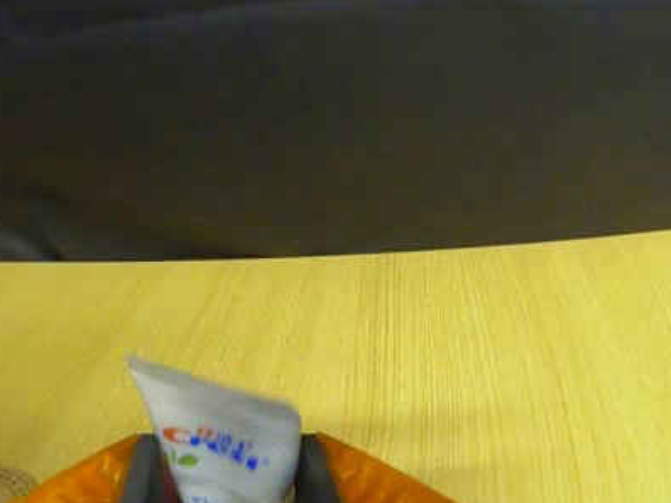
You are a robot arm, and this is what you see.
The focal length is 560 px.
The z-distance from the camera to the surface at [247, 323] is 16.6 inches.
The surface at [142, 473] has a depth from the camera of 4.6 inches.
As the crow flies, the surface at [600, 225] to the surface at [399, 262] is 7.1 inches.
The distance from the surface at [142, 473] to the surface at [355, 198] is 13.2 inches.
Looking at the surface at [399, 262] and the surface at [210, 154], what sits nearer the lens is the surface at [210, 154].
